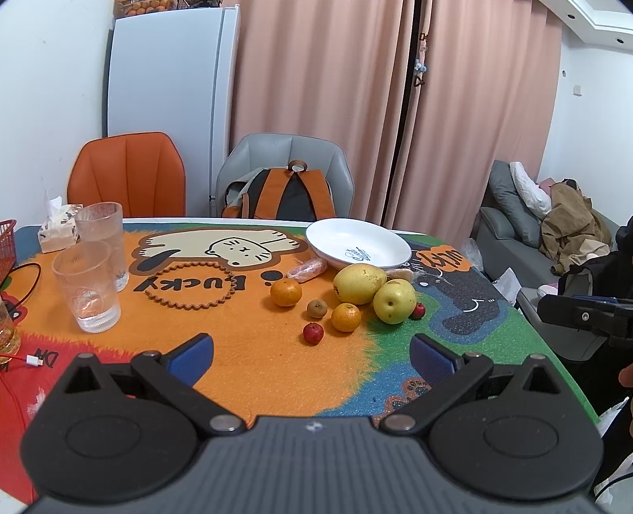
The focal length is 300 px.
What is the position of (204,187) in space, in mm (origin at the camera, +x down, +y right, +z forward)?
(-299, -472, 1177)

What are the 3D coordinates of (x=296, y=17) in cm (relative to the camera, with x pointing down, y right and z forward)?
(-133.2, -10.7, 124.9)

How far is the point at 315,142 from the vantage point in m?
1.036

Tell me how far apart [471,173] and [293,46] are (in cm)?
147.0

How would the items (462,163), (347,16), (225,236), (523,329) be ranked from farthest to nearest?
(462,163) > (347,16) > (225,236) > (523,329)

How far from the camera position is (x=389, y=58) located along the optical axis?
1.399 meters

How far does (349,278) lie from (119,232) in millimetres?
342

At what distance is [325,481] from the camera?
0.042 meters

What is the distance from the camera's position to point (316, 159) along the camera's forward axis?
1.024m

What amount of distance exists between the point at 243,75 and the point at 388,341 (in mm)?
1551

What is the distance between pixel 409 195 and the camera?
1.862m

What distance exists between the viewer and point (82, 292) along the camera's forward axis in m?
0.269

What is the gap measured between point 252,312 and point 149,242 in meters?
0.295

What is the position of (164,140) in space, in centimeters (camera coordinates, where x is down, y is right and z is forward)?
(-46.1, -59.3, 99.6)

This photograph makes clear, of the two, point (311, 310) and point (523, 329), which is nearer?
point (311, 310)

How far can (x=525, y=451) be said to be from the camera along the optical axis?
0.132ft

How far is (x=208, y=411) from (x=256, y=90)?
1.697m

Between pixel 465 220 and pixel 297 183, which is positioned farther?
pixel 465 220

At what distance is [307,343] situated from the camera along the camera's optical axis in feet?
1.201

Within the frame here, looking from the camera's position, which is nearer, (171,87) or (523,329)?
(523,329)

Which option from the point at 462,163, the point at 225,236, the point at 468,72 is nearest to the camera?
the point at 225,236

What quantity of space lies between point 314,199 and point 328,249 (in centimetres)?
39.4

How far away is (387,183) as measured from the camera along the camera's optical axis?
1.788 m
